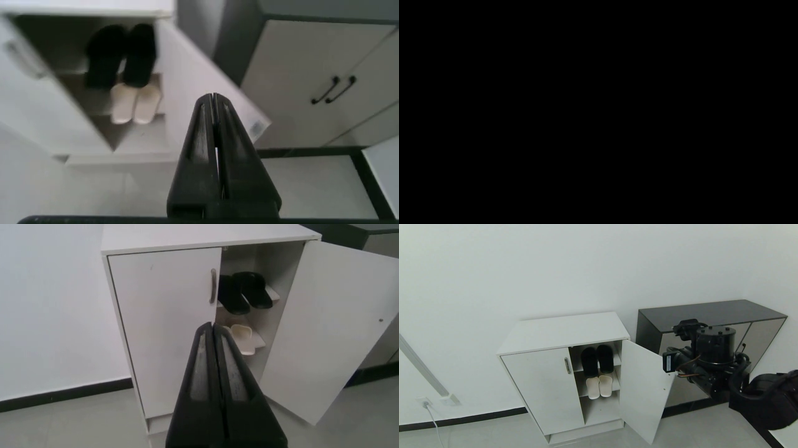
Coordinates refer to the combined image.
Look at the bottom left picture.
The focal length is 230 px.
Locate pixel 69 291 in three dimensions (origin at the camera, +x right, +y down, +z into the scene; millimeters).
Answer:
(-442, -152, 769)

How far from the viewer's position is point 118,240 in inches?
19.39

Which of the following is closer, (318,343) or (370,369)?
(318,343)

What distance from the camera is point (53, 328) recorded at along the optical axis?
0.84 meters

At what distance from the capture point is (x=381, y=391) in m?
1.26

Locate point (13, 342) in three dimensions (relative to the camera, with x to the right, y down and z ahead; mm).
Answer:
(-696, 24, 832)

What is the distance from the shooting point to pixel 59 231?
2.163ft

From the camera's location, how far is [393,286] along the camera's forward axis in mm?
526

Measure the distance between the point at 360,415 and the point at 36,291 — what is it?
4.934 ft

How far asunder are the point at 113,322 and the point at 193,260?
1.645ft

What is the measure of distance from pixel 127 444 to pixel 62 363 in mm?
444

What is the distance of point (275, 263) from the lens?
77.0cm

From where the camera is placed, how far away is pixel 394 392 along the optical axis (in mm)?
1261

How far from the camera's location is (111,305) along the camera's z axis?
84.0 centimetres

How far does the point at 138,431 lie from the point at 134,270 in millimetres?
767

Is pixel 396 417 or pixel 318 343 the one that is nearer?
pixel 318 343

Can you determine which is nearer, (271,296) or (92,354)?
(271,296)
